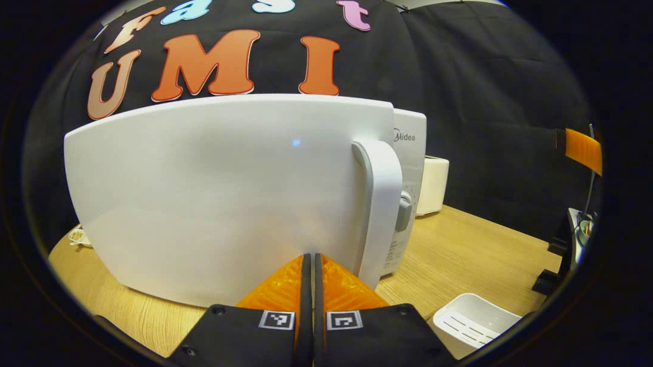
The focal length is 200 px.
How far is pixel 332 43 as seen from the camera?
1.898ft

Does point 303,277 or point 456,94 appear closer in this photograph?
point 303,277

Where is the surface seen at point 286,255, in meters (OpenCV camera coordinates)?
(-0.031, 0.066, 0.141)

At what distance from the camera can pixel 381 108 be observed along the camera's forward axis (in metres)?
0.14

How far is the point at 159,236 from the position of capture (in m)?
0.11

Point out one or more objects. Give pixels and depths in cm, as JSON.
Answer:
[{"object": "handle", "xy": [383, 209], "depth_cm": 12.2}]

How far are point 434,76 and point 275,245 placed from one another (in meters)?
0.95

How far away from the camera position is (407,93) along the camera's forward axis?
0.70 m

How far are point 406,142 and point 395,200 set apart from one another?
85 mm

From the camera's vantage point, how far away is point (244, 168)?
0.12 m

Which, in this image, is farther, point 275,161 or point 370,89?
point 370,89

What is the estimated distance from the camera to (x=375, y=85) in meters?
0.68

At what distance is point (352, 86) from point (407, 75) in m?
0.30

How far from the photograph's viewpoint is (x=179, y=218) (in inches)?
4.56

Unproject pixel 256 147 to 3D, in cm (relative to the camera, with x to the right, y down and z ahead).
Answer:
(-4.5, -2.6, 11.7)

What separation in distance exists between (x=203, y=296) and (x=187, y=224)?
102mm

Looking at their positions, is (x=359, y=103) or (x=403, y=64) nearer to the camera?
(x=359, y=103)

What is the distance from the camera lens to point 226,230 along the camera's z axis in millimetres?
126
